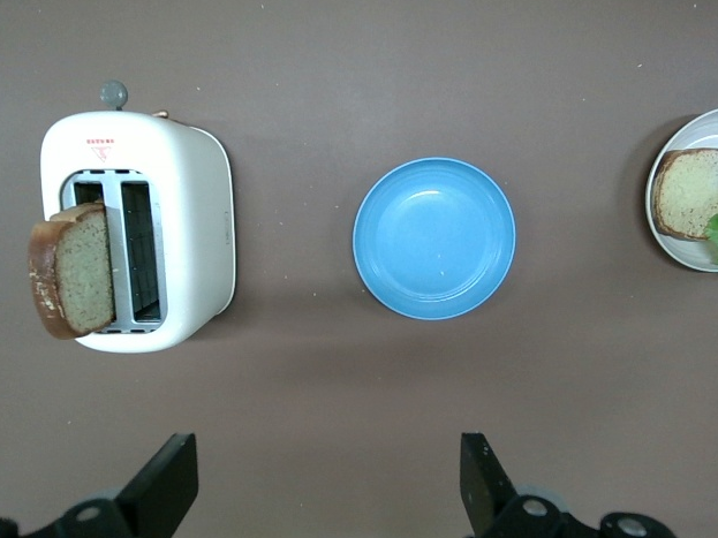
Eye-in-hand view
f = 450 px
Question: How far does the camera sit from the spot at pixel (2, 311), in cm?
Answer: 57.1cm

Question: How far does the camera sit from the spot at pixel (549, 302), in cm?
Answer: 58.0cm

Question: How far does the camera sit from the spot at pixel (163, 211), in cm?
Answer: 39.4cm

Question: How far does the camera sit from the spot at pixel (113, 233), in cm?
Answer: 40.0cm

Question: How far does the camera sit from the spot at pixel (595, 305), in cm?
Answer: 58.2cm

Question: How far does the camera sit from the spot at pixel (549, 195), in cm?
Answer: 55.7cm

